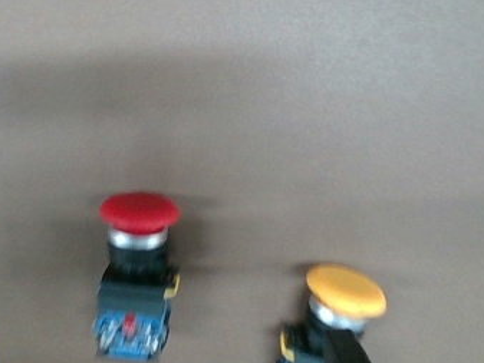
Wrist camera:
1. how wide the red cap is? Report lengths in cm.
4 cm
